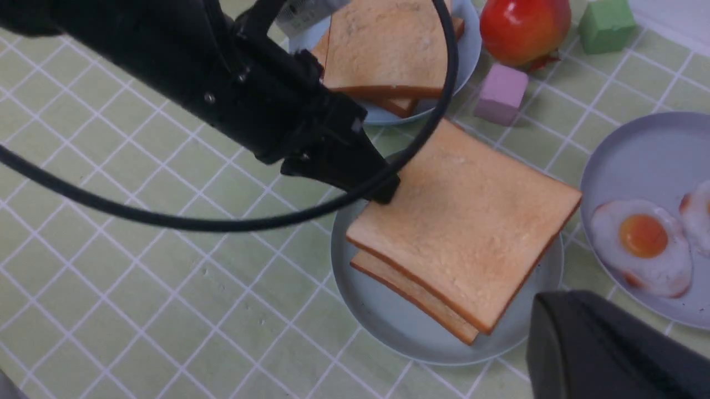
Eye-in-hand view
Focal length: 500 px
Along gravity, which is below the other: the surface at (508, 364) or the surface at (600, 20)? The surface at (508, 364) is lower.
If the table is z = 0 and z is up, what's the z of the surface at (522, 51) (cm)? Its height is 4.6 cm.
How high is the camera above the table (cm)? It's 41.3 cm up.
